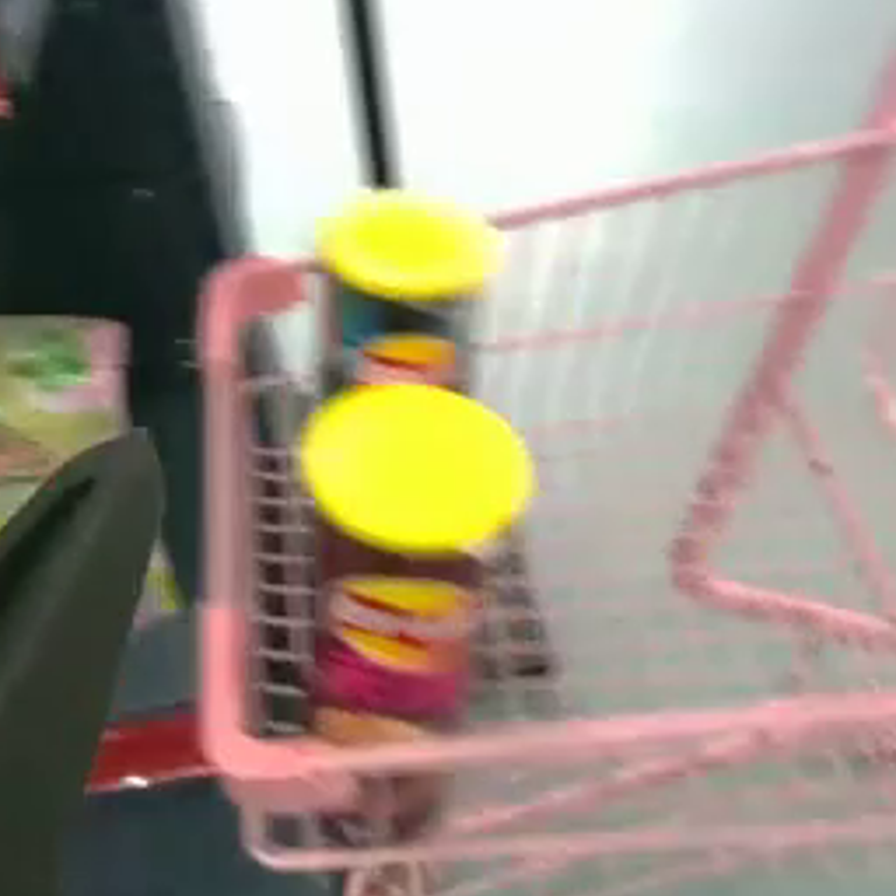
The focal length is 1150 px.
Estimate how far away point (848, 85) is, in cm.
222.7
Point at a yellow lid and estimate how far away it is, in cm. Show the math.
Location: (414, 456)
Edges: (302, 470), (530, 470)
Span in pixels = 530 − 302 = 228 px
Actual span ≈ 7.0 cm
Depth = focal length × actual span ÷ span in pixels = 1150 × 7.0 ÷ 228 = 35.3 cm
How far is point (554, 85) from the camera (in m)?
2.228
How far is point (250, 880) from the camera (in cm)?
101.0
